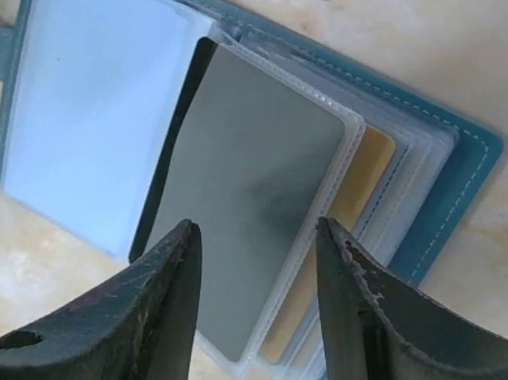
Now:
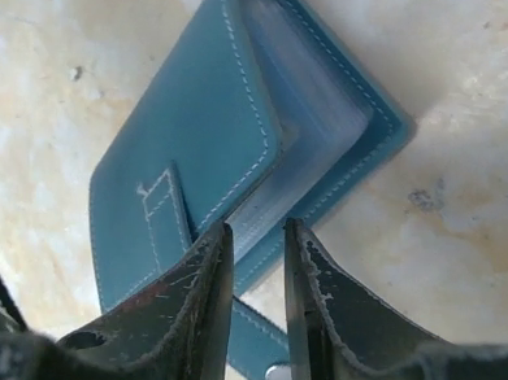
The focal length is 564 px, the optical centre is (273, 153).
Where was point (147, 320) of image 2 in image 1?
on the gripper
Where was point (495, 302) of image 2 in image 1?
out of view
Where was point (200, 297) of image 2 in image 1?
on the gripper
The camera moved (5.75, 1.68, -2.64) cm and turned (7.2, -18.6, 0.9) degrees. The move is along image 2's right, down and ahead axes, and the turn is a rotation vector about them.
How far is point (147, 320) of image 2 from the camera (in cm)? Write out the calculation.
Same point in image 1: it moves with the camera, so can't triangulate
Estimated depth ≈ 8.1 cm
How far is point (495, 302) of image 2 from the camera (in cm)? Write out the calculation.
Same point in image 1: out of view, so can't triangulate
Estimated depth ≈ 15.5 cm
